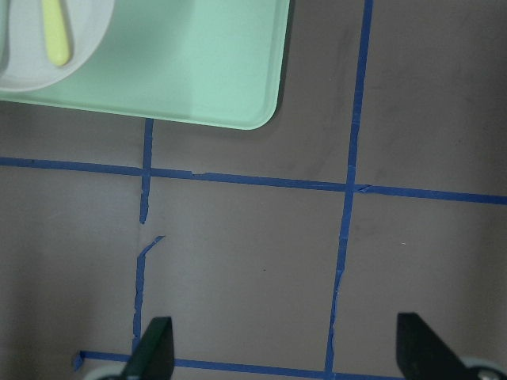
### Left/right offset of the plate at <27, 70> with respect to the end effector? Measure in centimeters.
left 28.1

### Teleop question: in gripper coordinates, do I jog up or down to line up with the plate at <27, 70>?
up

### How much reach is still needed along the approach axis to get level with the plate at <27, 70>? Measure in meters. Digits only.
0.283

